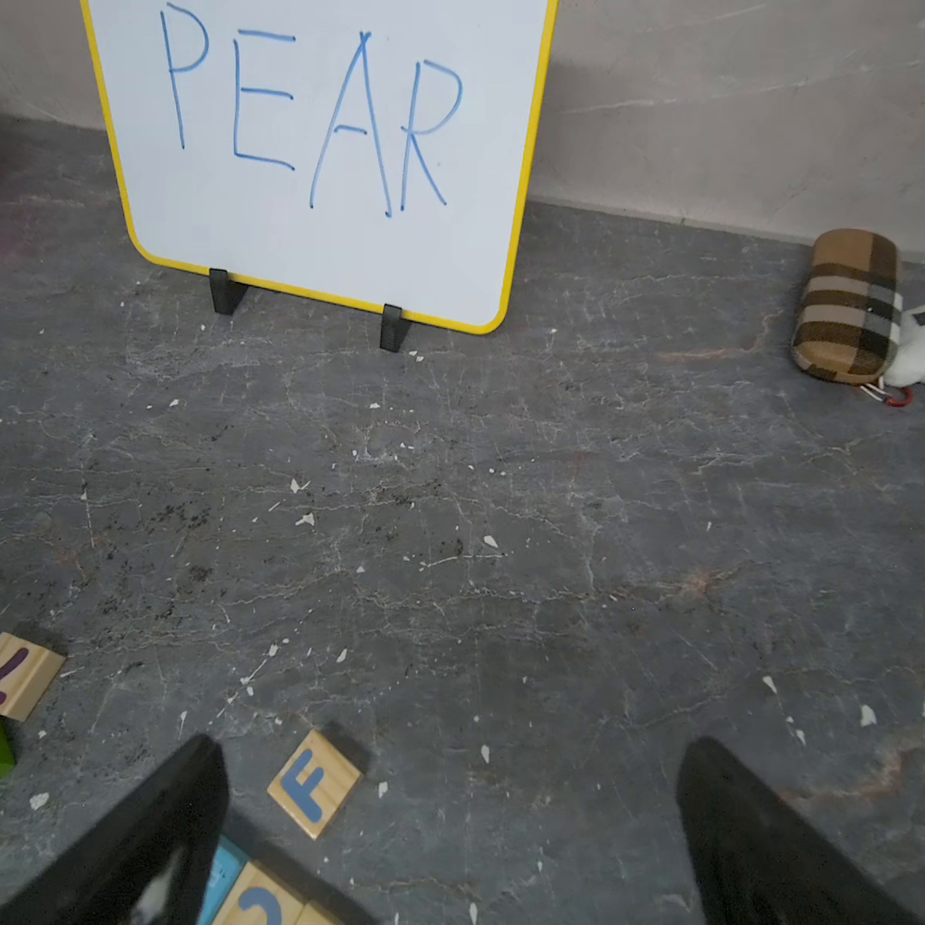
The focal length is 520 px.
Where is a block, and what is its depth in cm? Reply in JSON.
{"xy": [315, 782], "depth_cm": 23.1}
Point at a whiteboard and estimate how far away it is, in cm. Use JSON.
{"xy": [321, 132], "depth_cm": 33.3}
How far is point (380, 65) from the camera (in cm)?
30.7
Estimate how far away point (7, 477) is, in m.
0.324
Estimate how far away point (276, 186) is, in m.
0.357
